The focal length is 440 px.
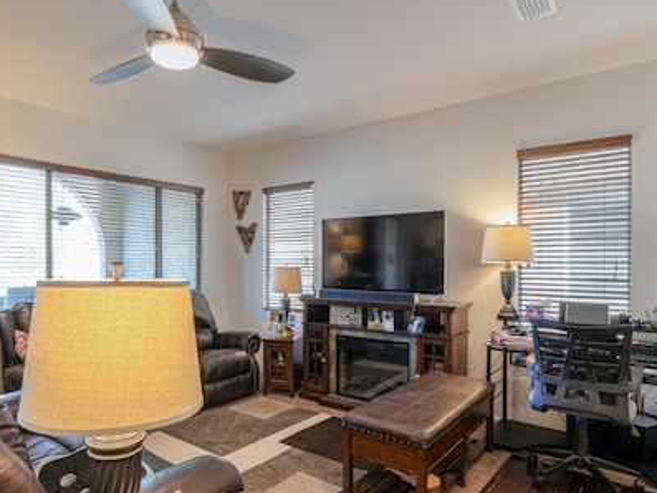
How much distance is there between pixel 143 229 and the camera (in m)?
4.89

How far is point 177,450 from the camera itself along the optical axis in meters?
3.06

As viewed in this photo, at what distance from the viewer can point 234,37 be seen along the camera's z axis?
286 centimetres

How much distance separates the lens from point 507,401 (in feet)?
12.9

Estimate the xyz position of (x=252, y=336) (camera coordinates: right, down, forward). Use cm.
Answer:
(-84, 97, 465)

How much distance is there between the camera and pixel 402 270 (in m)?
4.34

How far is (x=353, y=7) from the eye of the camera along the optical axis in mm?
2621

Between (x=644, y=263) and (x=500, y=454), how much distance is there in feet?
5.66

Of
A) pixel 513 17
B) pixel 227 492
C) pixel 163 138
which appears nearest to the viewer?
pixel 227 492

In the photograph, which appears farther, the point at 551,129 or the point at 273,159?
the point at 273,159

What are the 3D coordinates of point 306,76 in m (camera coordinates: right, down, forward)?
(-0.19, -1.32, 3.53)

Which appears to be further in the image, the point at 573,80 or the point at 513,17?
the point at 573,80

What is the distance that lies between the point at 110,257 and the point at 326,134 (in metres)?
2.75

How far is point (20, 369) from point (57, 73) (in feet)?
7.57

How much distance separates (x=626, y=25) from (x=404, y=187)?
6.61 feet

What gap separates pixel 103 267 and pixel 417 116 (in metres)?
3.58

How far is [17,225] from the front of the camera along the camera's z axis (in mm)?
3798

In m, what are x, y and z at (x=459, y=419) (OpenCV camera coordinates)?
(0.74, 1.01, 2.66)

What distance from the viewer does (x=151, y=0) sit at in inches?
70.3

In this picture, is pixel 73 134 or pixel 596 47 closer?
pixel 596 47

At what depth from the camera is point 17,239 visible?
379 centimetres

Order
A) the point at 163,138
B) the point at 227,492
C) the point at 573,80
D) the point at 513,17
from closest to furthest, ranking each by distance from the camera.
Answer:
the point at 227,492 → the point at 513,17 → the point at 573,80 → the point at 163,138

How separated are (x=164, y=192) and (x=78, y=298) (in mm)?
4560
